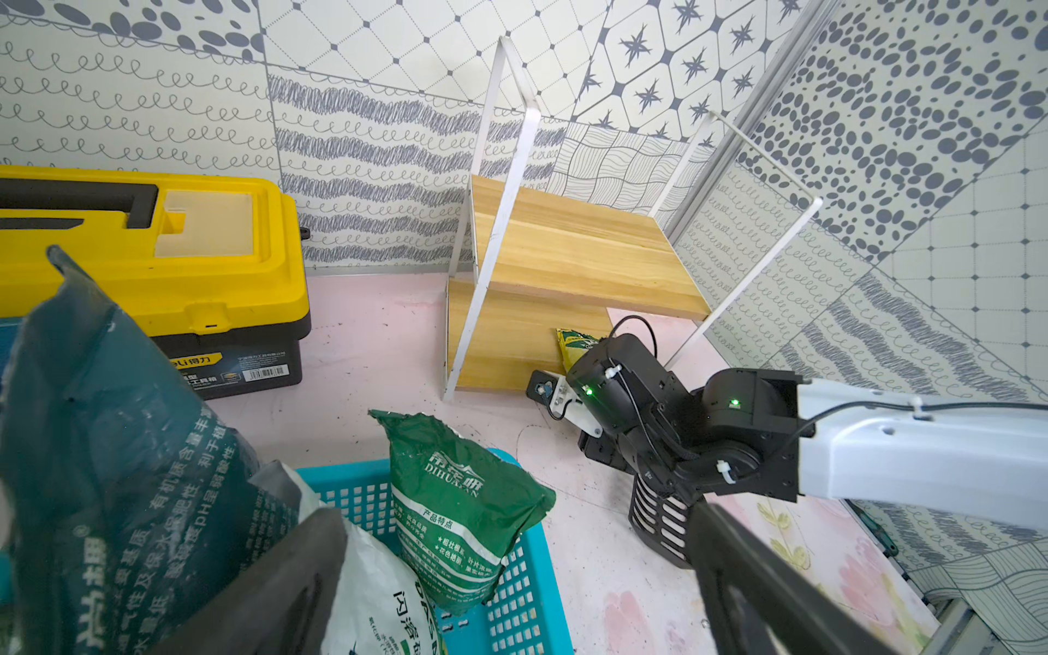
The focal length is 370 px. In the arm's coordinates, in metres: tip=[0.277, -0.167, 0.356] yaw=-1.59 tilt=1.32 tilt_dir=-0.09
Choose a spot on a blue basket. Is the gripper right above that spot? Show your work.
Blue basket: pixel (528, 601)
Where the gripper would land: below the image
Gap right in the image ≈ 0.078 m
Gap up in the image ≈ 0.044 m
Image right, in the arm's axes = (cos(yaw), sin(yaw)) = (cos(-1.59), sin(-1.59)) = (-0.019, -1.000)
Image up, in the arm's axes = (-sin(yaw), cos(yaw)) = (1.000, -0.019)
Move = gap right × image right + gap up × image up = 0.078 × (-0.019, -1.000) + 0.044 × (1.000, -0.019) = (0.043, -0.079) m
Goal = tip + move = (0.277, -0.167) + (0.043, -0.079) = (0.320, -0.246) m
Length of the move = √(0.043² + (-0.079)²) = 0.090 m
Lined up (within 0.02 m)? 0.090 ≥ 0.02, so no
